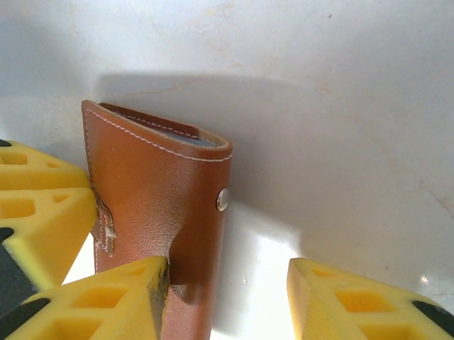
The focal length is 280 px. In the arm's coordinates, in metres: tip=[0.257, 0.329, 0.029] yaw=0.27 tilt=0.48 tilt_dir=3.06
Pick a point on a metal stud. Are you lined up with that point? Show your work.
Metal stud: at (223, 200)
Where the gripper would land: (248, 245)
Gap right in the picture ≈ -0.002 m
Gap up in the picture ≈ 0.026 m
Picture right, in the arm's axes = (cos(yaw), sin(yaw)) = (cos(0.27), sin(0.27)) = (0.964, 0.267)
Picture up, in the arm's axes = (-sin(yaw), cos(yaw)) = (-0.267, 0.964)
Move = gap right × picture right + gap up × picture up = -0.002 × (0.964, 0.267) + 0.026 × (-0.267, 0.964) = (-0.009, 0.025) m
New position = tip + move = (0.257, 0.329) + (-0.009, 0.025) = (0.248, 0.354) m
Length of the move = √((-0.009)² + 0.025²) = 0.027 m
Lined up (within 0.02 m)? 0.027 ≥ 0.02, so no
